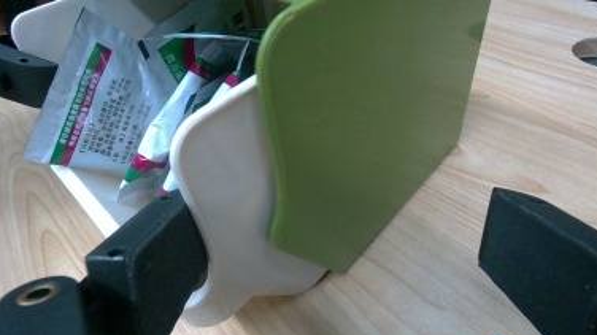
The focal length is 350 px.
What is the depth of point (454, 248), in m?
0.173
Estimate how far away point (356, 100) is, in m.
0.112
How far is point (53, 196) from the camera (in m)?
0.245
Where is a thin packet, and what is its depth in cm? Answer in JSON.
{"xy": [107, 97], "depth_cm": 16.1}
